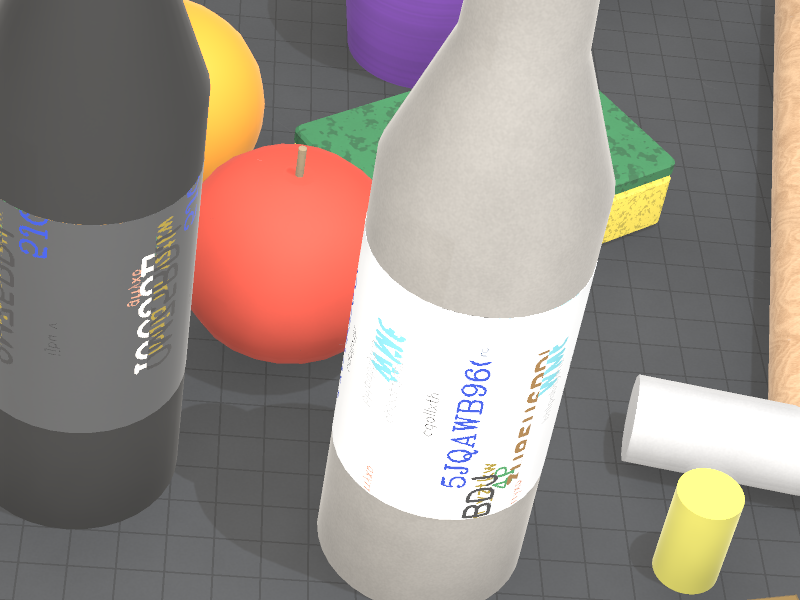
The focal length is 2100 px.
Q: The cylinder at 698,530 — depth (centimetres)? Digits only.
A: 59.1
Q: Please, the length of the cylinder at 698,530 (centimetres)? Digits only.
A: 3.8
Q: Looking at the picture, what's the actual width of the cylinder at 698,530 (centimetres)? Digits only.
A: 1.9
